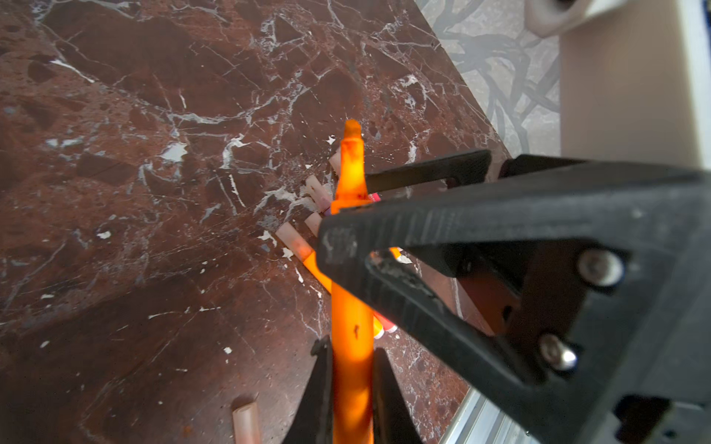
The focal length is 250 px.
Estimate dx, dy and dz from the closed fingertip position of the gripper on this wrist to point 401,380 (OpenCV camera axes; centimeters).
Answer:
(4.7, 9.4, 14.7)

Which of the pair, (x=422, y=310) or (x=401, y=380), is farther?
(x=401, y=380)

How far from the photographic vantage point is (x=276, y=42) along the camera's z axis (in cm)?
31.3

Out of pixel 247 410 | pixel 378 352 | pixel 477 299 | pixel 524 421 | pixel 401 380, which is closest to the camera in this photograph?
pixel 524 421

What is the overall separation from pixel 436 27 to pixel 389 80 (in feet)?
1.129

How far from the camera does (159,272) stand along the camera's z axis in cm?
18.1

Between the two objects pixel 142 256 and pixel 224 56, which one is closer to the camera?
pixel 142 256

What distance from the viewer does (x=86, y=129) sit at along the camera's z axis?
18.9 centimetres

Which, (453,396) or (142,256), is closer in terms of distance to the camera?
(142,256)

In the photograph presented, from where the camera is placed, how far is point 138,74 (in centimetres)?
22.1

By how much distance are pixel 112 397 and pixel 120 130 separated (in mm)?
179

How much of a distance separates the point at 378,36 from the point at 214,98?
1.048ft

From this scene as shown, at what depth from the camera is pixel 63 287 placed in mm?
156

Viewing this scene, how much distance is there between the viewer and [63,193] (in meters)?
0.171

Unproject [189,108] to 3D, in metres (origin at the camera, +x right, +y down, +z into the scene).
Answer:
(-0.153, -0.098, 0.232)

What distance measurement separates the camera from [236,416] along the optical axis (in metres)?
0.169

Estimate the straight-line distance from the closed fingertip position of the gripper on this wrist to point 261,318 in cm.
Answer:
13.4

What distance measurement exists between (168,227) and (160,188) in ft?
0.104

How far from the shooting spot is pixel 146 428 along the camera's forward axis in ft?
0.501

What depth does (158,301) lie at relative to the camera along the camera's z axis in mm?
176

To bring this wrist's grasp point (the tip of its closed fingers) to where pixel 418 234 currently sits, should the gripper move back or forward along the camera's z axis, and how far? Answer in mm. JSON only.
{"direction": "back", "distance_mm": 32}

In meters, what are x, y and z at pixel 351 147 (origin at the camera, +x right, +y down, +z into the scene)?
(-0.001, -0.024, 0.088)

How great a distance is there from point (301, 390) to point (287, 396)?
1.2cm

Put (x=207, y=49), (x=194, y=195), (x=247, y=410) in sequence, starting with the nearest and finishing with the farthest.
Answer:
(x=247, y=410) < (x=194, y=195) < (x=207, y=49)

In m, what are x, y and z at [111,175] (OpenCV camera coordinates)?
(-0.182, -0.031, 0.187)

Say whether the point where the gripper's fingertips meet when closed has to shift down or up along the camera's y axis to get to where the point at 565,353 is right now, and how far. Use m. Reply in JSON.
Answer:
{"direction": "up", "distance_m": 0.022}
